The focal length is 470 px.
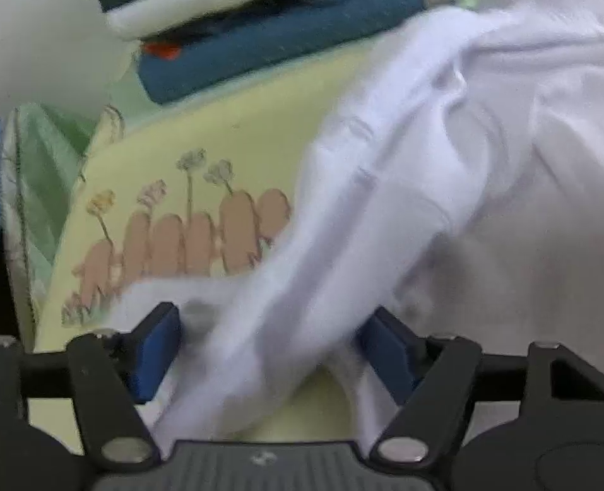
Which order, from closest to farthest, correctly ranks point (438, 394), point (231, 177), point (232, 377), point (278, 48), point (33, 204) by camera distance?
1. point (438, 394)
2. point (232, 377)
3. point (231, 177)
4. point (278, 48)
5. point (33, 204)

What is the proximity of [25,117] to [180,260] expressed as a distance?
1.102 feet

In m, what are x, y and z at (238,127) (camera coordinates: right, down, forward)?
(-0.037, -0.069, 0.270)

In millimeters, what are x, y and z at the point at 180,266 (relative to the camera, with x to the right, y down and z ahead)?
(-57, 11, 219)

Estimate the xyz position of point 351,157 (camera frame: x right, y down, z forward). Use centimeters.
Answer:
(1.6, -2.7, 14.6)

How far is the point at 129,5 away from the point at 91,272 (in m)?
0.158

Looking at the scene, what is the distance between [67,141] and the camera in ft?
1.488

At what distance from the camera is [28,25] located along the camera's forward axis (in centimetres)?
43.7

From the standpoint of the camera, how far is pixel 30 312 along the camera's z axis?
358mm

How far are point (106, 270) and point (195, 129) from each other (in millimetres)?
106

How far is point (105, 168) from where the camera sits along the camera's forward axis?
28.8 cm

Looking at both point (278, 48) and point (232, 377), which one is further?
point (278, 48)

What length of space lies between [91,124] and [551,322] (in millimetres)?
517

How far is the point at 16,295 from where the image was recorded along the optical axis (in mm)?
357

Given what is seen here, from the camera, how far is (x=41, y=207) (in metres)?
0.398

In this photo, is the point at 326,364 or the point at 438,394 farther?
the point at 326,364

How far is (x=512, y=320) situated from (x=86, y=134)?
0.489 m

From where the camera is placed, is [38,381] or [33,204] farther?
[33,204]

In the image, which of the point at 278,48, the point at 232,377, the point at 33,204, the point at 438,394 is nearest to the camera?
the point at 438,394

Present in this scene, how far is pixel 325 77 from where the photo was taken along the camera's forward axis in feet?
0.902

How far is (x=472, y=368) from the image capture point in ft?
0.295

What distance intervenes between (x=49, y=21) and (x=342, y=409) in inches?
20.50

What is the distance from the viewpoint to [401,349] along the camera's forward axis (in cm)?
11.5
